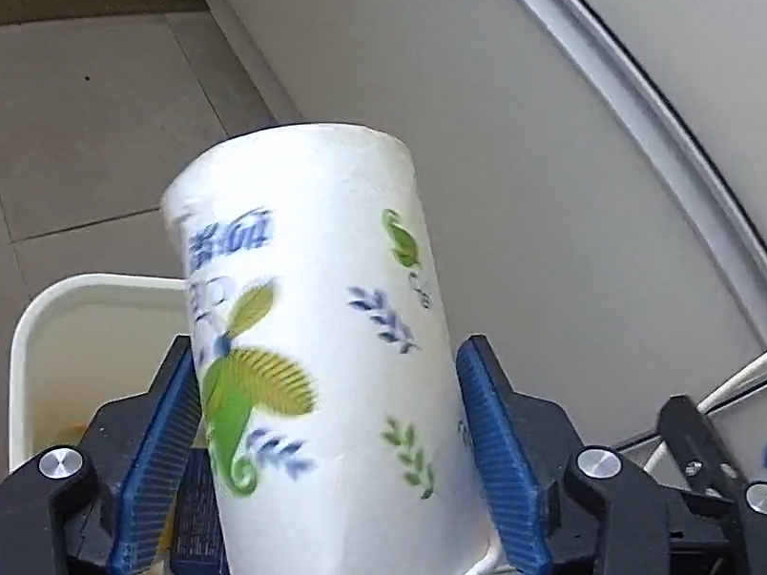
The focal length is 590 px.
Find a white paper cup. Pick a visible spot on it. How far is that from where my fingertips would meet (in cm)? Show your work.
Where the fingertips would meet: at (332, 360), depth ≈ 13.1 cm
White paper cup: at (358, 527), depth ≈ 7.8 cm
Ahead = object depth − fingertip depth = 7.8 − 13.1 = -5.3 cm
Right of the fingertips ≈ 0.4 cm
Down from the fingertips ≈ 1.3 cm
Distance = √(ahead² + right² + down²) = √((-5.3)² + 0.4² + 1.3²) = 5.5 cm
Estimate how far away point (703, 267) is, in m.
0.360
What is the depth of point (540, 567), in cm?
6.1
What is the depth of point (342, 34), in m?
0.590
